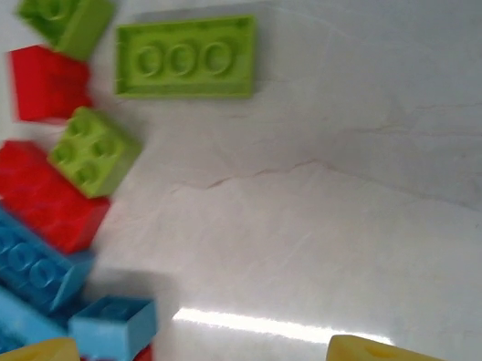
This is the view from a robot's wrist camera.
- Which border of the frame, left or right, lies furthest from the small green brick @ (95,151)?
- Right
- If you slide a card upward over the picture from the bottom, which of the small green brick @ (95,151) or the light blue brick @ (113,330) disappears sooner?
- The light blue brick
- If the light blue brick @ (113,330) were knocked straight sideways toward the farther of the photo's left and right edges, which edge would it head for, left or right?
- Right
- Treated as a south-up map, would the light blue brick @ (113,330) lie to the north of the small green brick @ (95,151)?
- Yes
